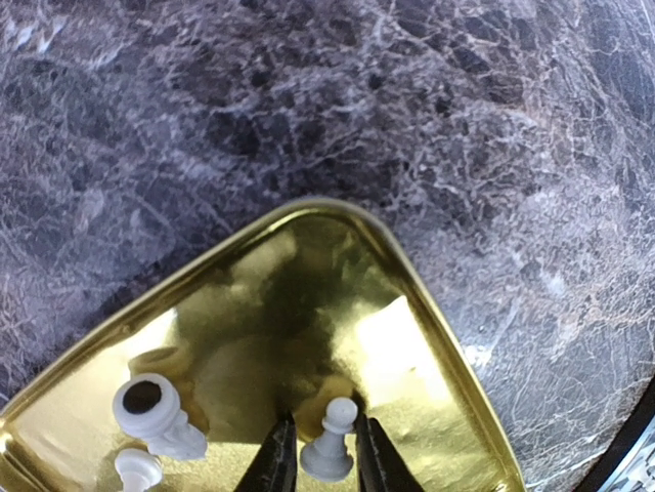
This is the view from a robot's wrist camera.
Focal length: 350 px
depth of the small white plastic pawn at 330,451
Around 3.4 in.

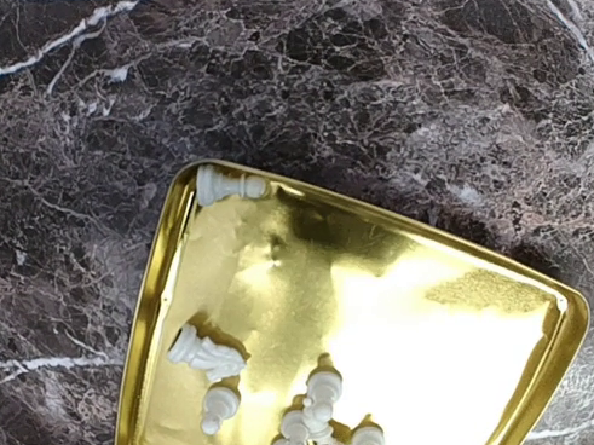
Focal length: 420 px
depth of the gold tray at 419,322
Around 6.2 in.

